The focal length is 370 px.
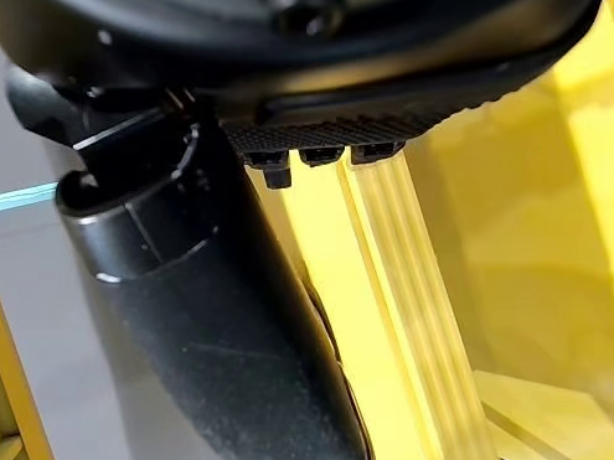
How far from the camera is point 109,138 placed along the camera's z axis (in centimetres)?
5.3

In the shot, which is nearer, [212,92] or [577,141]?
[212,92]

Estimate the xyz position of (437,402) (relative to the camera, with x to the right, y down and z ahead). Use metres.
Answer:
(0.087, 0.116, 0.254)

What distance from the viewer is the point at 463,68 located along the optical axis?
54 mm

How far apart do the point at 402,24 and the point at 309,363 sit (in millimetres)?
54

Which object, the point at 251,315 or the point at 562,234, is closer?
the point at 251,315

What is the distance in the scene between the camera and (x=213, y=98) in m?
0.053

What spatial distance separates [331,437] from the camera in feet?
0.241

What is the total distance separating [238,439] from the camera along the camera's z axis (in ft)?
0.230

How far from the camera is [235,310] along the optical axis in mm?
60

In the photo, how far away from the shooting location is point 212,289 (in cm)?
5.7

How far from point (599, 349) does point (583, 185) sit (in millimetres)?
217

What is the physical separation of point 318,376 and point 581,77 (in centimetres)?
50.3

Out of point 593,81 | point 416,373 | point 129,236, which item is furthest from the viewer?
point 593,81

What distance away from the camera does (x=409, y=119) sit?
0.229 ft

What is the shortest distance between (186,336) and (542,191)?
1.808 feet

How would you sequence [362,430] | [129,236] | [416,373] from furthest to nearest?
[416,373]
[362,430]
[129,236]

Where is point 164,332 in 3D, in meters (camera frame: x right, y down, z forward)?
(-0.023, 0.017, 0.059)

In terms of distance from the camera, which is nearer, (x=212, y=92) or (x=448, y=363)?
(x=212, y=92)

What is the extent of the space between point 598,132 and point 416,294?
330mm

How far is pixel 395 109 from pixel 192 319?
0.153ft

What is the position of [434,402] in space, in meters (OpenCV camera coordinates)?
(0.085, 0.116, 0.253)

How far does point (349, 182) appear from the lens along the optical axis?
25.9 centimetres
